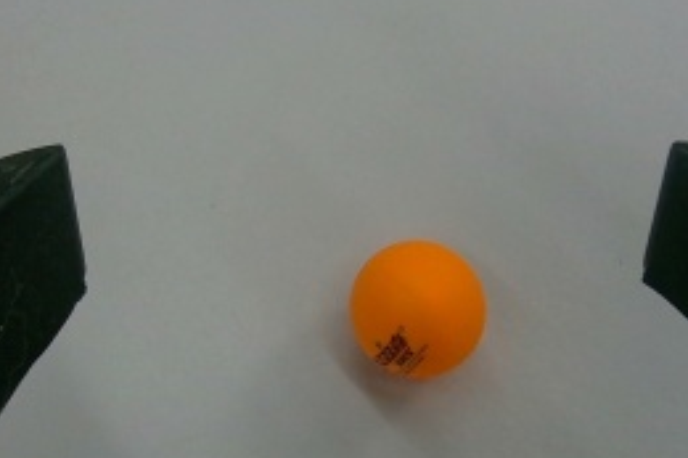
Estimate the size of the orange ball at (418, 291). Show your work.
Real size ≈ 3.7 cm
Opposite edges: (418, 242), (418, 377)
Size in the image = 377 − 242 = 135 px
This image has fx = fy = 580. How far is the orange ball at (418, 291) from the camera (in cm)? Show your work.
Distance from the camera = focal length × real size ÷ size in the image = 580 × 3.7 ÷ 135 = 15.9 cm
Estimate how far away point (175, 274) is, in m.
0.200
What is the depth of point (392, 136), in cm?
23.0
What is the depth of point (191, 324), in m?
0.190
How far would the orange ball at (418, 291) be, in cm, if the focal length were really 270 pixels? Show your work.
Distance from the camera = focal length × real size ÷ size in the image = 270 × 3.7 ÷ 135 = 7.4 cm
